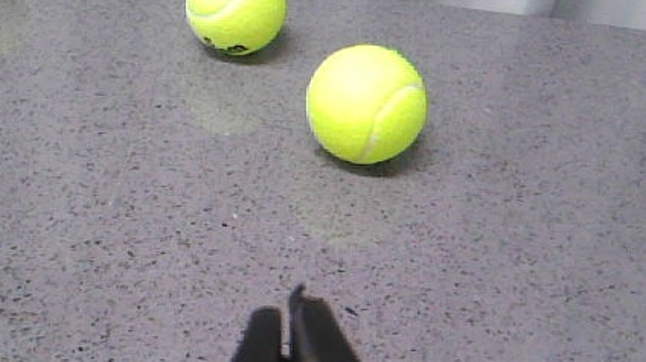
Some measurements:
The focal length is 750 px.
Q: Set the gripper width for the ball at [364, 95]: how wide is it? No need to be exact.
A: A gripper closing on the ball at [364, 95] needs an opening of about 6 cm.
